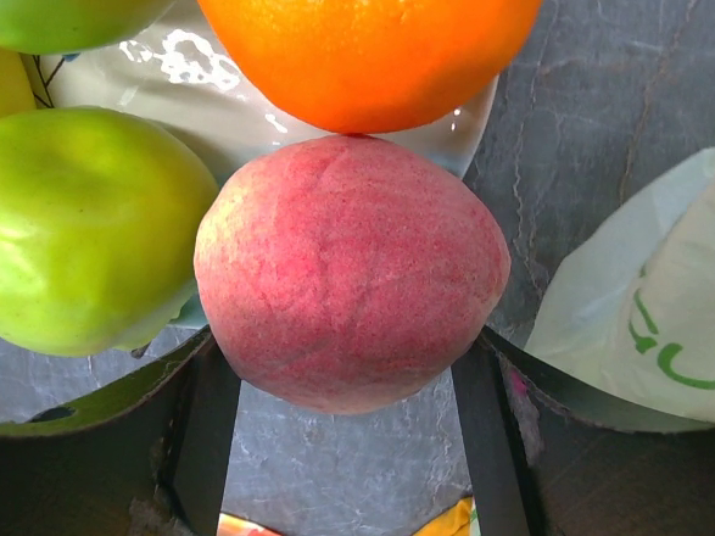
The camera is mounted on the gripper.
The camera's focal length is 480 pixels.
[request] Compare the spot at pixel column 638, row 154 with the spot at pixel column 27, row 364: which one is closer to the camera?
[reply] the spot at pixel column 638, row 154
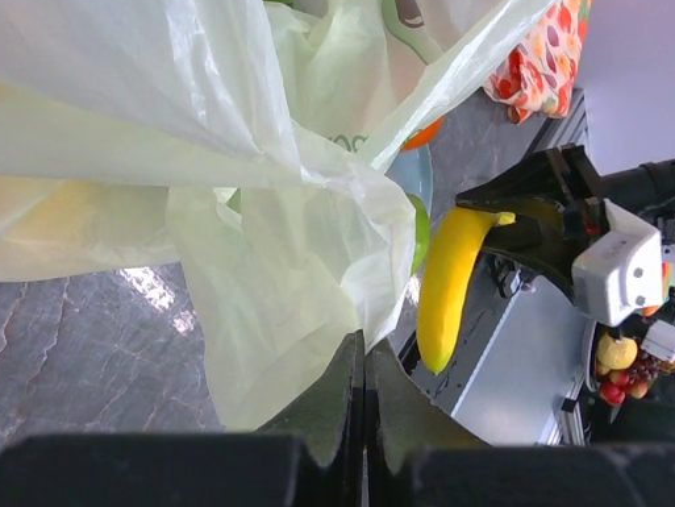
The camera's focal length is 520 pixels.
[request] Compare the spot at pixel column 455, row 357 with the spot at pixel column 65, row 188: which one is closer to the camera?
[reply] the spot at pixel column 65, row 188
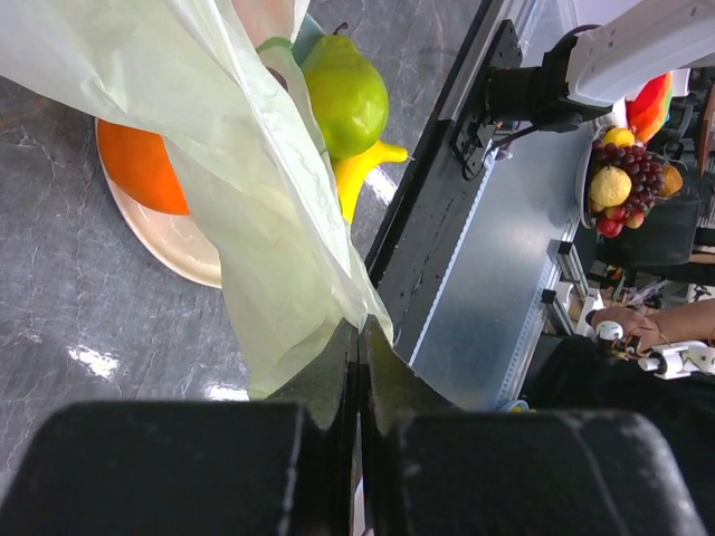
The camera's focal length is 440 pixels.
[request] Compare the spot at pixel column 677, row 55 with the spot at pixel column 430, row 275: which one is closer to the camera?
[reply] the spot at pixel column 677, row 55
